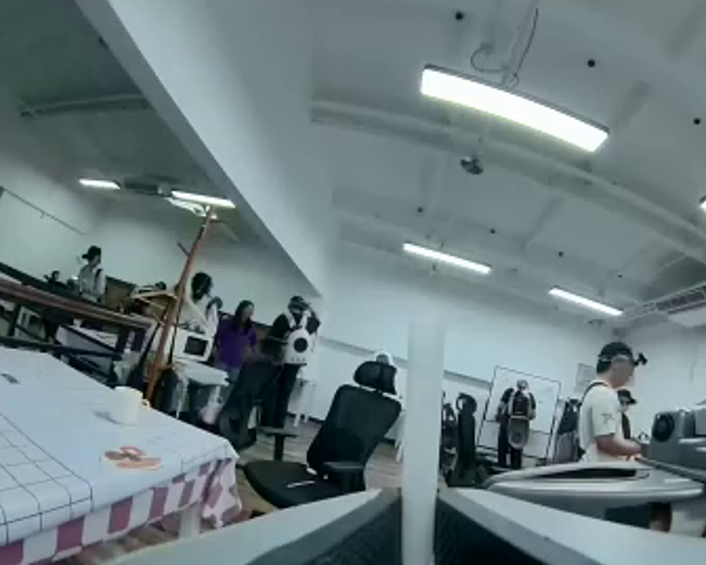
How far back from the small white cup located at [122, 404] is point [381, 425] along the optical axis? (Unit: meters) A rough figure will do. 0.9
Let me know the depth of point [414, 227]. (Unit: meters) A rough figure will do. 4.6
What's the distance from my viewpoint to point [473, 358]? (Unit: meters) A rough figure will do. 4.8
